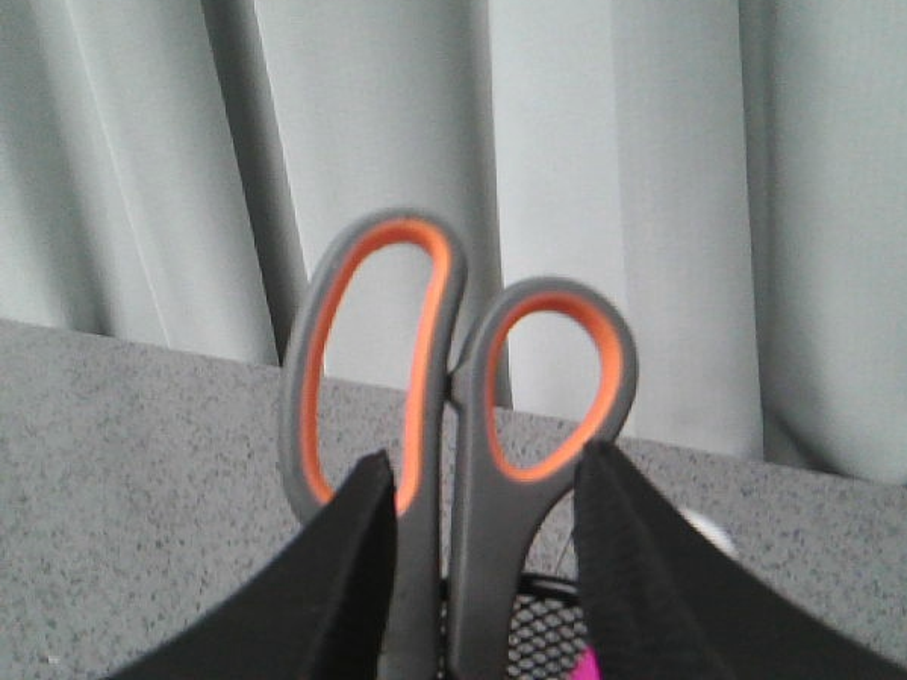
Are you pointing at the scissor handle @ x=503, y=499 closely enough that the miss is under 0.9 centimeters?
nope
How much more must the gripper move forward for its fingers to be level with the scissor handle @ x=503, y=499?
28 millimeters
